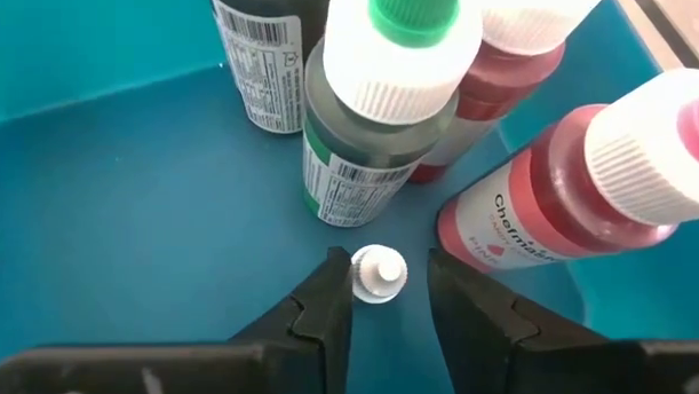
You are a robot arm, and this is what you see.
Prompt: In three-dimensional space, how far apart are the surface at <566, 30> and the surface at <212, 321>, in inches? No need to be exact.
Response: Roughly 5 in

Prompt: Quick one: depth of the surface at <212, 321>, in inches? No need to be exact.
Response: Roughly 5 in

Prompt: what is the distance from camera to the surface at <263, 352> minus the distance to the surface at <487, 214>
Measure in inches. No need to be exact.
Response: Roughly -3 in

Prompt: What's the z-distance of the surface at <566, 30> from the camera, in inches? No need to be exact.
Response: Roughly 3 in

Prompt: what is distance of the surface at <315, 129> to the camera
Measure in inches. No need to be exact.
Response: Roughly 3 in

